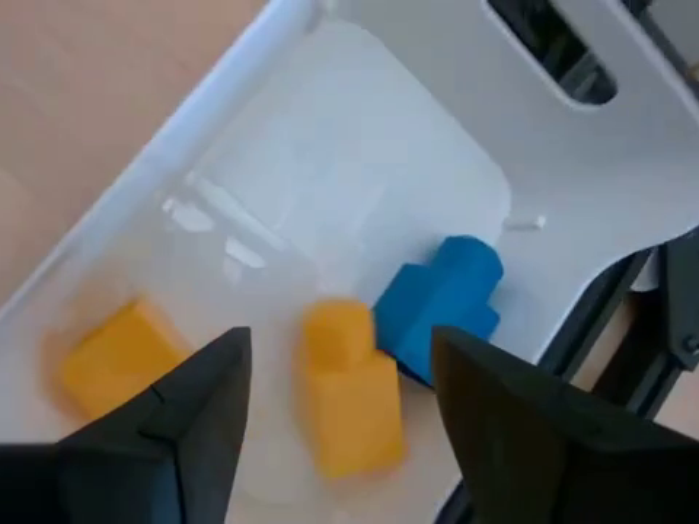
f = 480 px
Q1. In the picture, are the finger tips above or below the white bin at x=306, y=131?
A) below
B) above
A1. A

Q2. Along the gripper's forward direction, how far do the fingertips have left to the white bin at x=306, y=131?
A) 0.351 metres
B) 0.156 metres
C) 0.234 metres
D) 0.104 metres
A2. D

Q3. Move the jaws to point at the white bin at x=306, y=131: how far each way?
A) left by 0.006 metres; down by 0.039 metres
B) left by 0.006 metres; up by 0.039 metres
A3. B

